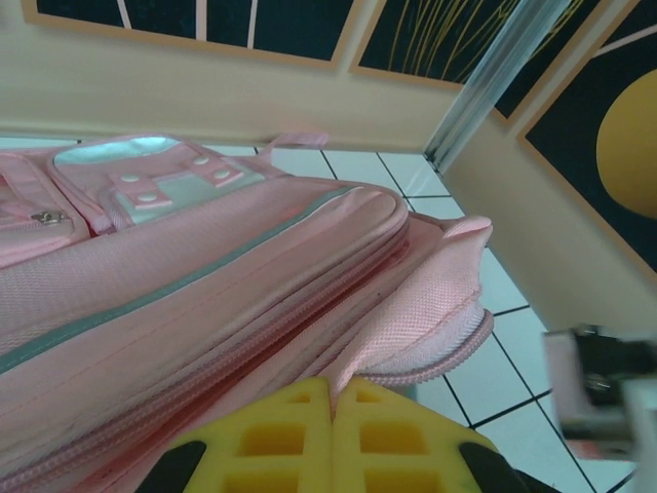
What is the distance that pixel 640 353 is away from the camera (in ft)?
0.459

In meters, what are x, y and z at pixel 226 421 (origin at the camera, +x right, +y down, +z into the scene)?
(-0.018, 0.030, 0.071)

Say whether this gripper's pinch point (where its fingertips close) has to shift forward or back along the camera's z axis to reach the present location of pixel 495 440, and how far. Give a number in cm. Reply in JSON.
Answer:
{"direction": "forward", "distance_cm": 29.2}

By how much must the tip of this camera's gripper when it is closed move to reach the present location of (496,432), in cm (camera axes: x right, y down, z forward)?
(16.3, 14.4, 29.7)

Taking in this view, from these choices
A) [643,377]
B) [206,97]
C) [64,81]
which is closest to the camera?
[643,377]

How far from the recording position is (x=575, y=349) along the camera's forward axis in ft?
0.490

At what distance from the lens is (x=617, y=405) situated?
13.3 centimetres

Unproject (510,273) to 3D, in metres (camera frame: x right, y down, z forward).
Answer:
(0.291, 0.039, 0.639)

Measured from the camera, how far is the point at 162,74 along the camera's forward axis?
44.5 cm

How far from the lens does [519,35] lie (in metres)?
0.574

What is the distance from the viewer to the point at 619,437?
13.1cm

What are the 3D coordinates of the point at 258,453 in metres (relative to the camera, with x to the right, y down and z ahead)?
(-0.012, 0.036, 0.071)

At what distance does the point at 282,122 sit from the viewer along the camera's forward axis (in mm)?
562

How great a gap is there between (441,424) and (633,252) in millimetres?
563

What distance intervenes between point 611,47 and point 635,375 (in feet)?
1.751

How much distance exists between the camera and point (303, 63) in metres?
0.503

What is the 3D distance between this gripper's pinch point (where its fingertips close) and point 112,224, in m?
0.274

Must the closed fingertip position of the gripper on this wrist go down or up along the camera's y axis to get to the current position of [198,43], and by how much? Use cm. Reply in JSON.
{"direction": "up", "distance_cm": 25.5}

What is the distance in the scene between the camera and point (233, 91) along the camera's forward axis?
496 mm

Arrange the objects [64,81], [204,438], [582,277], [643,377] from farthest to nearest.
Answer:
[582,277], [64,81], [643,377], [204,438]

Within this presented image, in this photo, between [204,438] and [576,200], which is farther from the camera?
[576,200]

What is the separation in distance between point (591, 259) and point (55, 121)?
0.674 m

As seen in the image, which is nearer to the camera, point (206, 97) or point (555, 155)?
point (206, 97)

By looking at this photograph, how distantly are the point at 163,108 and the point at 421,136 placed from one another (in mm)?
424

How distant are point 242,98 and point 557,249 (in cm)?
47.9

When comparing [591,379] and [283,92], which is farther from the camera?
[283,92]

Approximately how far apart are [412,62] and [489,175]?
0.225 meters
